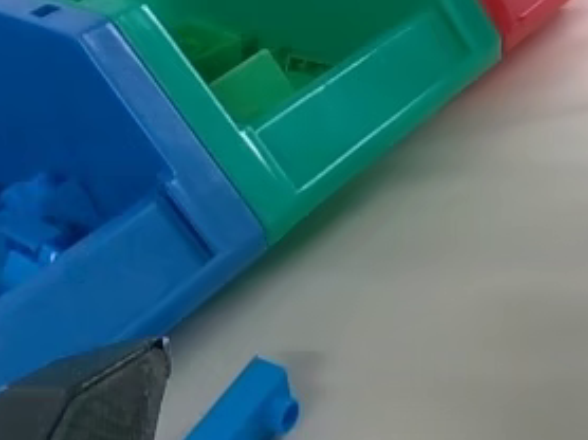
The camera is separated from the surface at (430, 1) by 11 inches.
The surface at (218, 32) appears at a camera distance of 13 inches.
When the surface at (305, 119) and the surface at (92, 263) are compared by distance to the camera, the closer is the surface at (92, 263).
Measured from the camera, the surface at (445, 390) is 8 inches away.
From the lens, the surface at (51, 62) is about 9 inches away.
